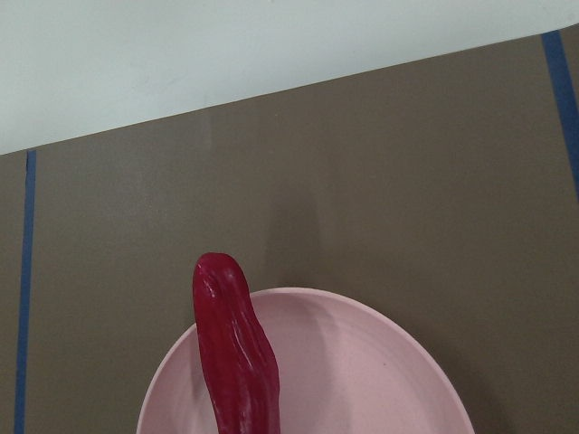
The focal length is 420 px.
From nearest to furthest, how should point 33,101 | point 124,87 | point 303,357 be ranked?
point 303,357 → point 124,87 → point 33,101

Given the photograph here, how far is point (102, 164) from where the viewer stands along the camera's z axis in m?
0.35

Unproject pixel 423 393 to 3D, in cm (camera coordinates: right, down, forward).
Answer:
(7.4, 9.7, 23.2)

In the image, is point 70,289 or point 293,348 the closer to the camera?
point 293,348

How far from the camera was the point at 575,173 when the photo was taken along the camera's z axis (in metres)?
0.24

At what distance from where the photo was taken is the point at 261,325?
26.8cm

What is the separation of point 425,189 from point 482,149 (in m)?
0.04

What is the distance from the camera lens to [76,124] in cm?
48.6

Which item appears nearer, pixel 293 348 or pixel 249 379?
pixel 249 379

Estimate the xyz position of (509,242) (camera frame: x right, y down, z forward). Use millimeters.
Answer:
(129, 14, 246)

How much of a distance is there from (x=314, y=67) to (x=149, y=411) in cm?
32.4

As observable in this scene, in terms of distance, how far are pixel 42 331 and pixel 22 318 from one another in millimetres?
24

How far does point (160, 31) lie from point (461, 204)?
0.39 metres

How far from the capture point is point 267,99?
0.31 meters

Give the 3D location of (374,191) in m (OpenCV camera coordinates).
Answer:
(0.055, -0.018, 0.275)

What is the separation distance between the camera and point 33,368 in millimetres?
332

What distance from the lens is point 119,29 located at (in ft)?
1.63

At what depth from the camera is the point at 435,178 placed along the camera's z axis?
0.27 meters

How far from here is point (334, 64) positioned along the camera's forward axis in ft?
1.31

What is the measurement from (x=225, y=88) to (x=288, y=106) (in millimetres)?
154

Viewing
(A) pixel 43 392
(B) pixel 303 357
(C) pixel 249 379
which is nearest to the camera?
(C) pixel 249 379
